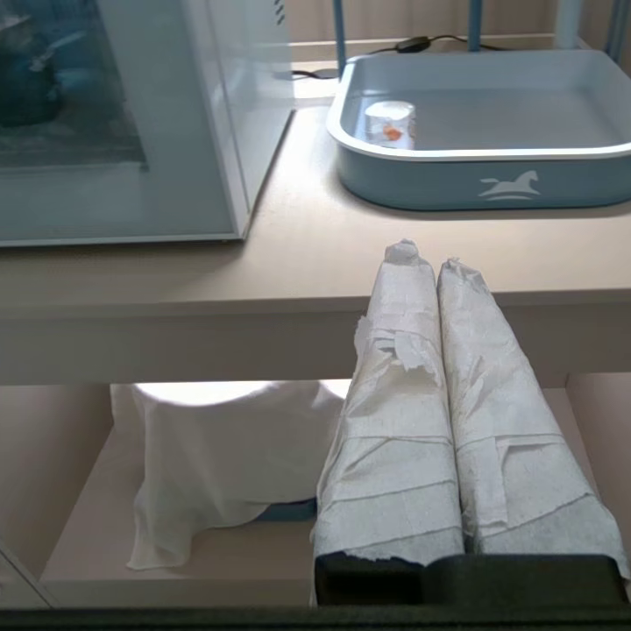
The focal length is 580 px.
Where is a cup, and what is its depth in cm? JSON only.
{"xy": [391, 123], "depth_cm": 57.5}
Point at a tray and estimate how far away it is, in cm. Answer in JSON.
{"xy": [506, 180], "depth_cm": 53.4}
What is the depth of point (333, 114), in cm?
60.4
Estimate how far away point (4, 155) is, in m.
0.46
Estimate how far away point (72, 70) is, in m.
0.42
